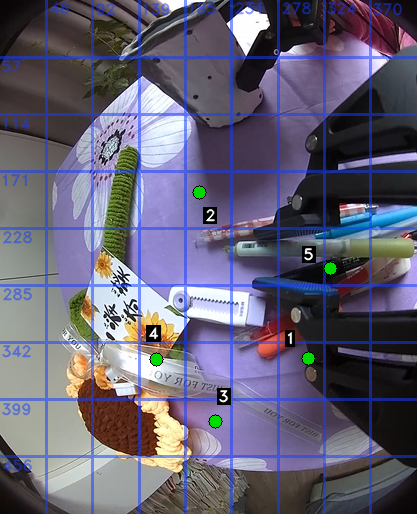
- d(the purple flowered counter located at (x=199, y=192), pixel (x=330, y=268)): 115 mm
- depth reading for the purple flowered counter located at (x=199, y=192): 156 mm
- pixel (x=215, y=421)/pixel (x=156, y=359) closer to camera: Pixel (x=156, y=359)
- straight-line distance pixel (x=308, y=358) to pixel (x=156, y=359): 116 mm
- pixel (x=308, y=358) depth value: 120 mm
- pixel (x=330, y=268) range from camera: 108 mm
